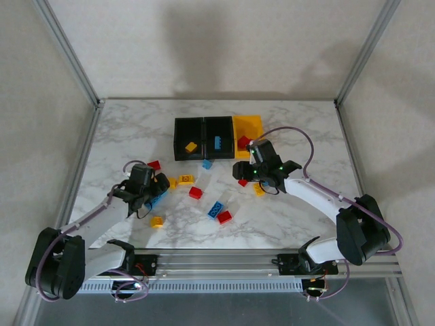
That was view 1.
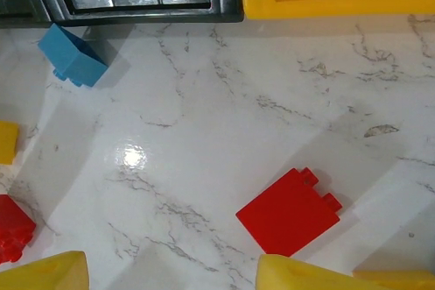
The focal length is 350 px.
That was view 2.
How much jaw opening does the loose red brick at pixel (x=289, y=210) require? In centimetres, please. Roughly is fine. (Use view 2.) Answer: 4
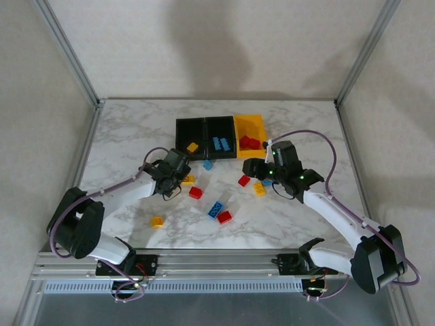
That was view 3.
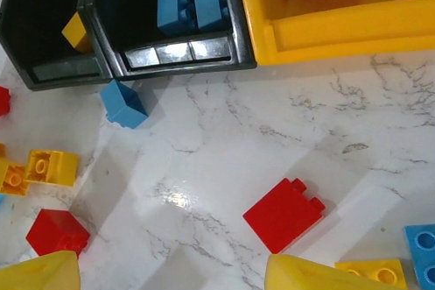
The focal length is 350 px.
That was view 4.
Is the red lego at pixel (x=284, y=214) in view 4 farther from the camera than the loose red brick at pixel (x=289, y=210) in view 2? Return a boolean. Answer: True
